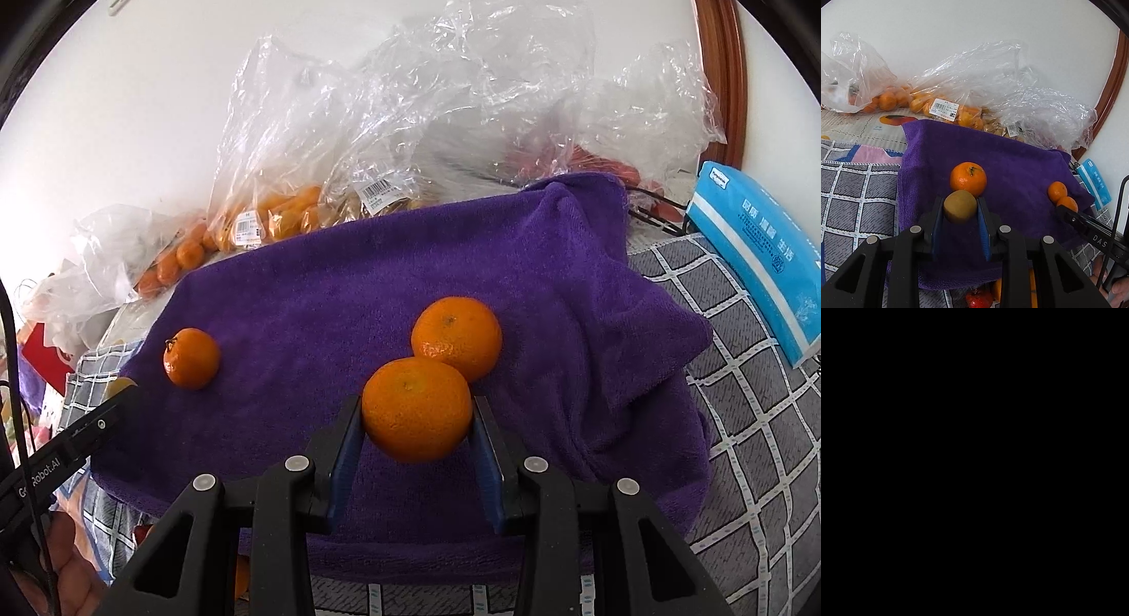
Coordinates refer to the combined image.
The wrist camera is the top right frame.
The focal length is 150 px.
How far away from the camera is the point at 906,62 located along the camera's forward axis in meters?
0.275

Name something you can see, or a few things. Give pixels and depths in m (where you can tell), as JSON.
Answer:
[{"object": "purple towel", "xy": [1009, 165], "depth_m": 0.257}, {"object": "red fruit", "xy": [978, 298]}, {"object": "mandarin", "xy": [968, 178], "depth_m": 0.150}, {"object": "checked grey cloth", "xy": [831, 189]}, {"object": "brown-green kiwi", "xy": [959, 206], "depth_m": 0.102}]

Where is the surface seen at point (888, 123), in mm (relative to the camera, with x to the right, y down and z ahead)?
(-149, -55, 217)

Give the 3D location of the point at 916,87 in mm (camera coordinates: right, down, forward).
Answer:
(-121, -145, 269)

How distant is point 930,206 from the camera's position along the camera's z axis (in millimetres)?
119

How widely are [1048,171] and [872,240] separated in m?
0.333

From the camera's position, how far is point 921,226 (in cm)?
7.4

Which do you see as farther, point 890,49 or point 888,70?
point 890,49

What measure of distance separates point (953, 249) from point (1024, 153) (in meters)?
0.228

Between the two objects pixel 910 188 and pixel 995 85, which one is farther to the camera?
pixel 995 85

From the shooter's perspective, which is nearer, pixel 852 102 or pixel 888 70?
pixel 852 102

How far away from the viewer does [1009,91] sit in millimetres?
322

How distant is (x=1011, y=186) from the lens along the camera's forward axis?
8.55 inches

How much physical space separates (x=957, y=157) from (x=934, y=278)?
0.162 metres

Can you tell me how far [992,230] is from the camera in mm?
75

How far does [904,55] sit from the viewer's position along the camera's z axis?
0.262 m

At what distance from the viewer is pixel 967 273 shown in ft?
0.261

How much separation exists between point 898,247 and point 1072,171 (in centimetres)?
46.2
